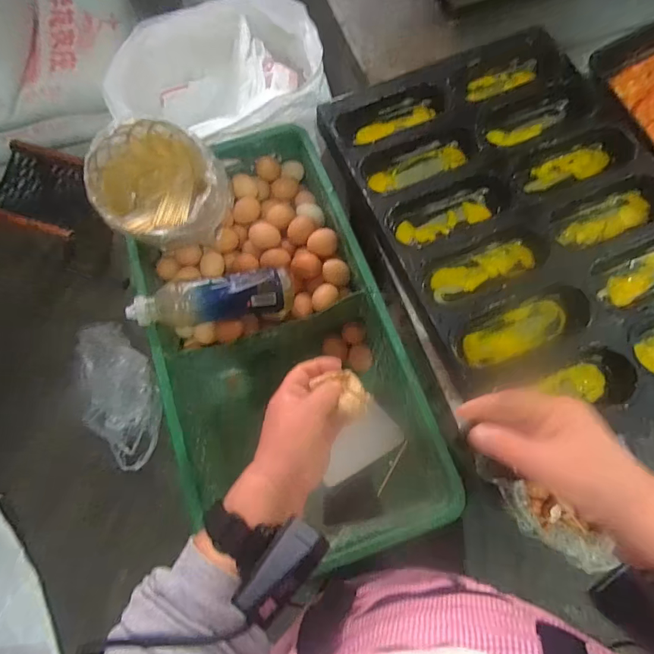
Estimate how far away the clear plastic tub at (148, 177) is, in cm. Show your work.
Endpoints: (83, 184), (229, 184)
Physical size ≈ 21.9 cm
Size in pixels = 229 - 83 = 146 px
Focal length ≈ 420 px
Distance = focal length * physical size / size in pixels = 420 * 21.9 / 146 = 63.0 cm
